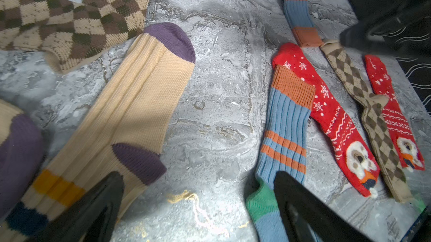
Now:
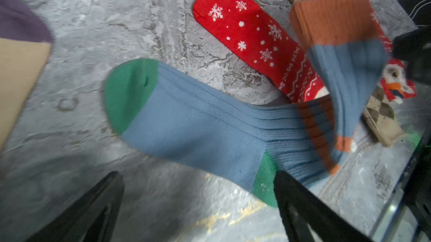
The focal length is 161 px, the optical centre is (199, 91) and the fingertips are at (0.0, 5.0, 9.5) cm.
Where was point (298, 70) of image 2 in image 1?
[339, 124]
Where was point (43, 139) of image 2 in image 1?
[186, 123]
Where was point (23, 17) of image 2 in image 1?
[182, 44]
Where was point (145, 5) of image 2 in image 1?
[243, 50]
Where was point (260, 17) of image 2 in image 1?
[314, 77]
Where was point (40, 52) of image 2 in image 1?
[189, 68]
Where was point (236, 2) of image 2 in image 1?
[300, 62]
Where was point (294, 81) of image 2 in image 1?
[336, 131]
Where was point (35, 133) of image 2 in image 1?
[182, 118]
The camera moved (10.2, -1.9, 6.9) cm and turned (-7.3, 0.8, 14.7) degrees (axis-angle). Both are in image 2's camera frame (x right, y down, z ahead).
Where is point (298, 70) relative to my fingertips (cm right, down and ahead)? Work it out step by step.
In image 1: (339, 124)
Lens distortion: small
With the camera's turn undone = (339, 124) rotated by (7.3, -0.8, -14.7) degrees = (336, 68)
Shift in x = 336 - 298 = 38 px
Pixels from centre = 336 - 199 = 137 px
Depth = (focal length * move right - pixels from centre * move ahead) / shift = (161 * 10.2 - 137 * 6.9) / 38 = (1642.2 - 945.3) / 38 = 696.9 / 38 = 18.3 cm
Right of the camera ≈ 11.2 cm
Down from the camera ≈ -2.2 cm
Offset = (right, down, depth) - fingertips = (11.2, -2.2, 18.3) - (0.0, 5.0, 9.5) = (11.2, -7.2, 8.8) cm
If I closed now, would that point be between the fingertips? no
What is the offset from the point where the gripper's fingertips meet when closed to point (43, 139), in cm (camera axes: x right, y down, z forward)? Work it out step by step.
In image 1: (186, 123)
Lens distortion: small
With the camera's turn undone = (186, 123) rotated by (7.3, -0.8, -14.7) degrees = (190, 105)
Shift in x = 190 - 43 = 147 px
Pixels from centre = 190 - 199 = -9 px
Depth = (focal length * move right - pixels from centre * move ahead) / shift = (161 * 10.2 - (-9) * 6.9) / 147 = (1642.2 - (-62.1)) / 147 = 1704.3 / 147 = 11.6 cm
Right of the camera ≈ -11.3 cm
Down from the camera ≈ 3.3 cm
Offset = (right, down, depth) - fingertips = (-11.3, 3.3, 11.6) - (0.0, 5.0, 9.5) = (-11.3, -1.7, 2.1) cm
If I closed now, would that point be between the fingertips? no
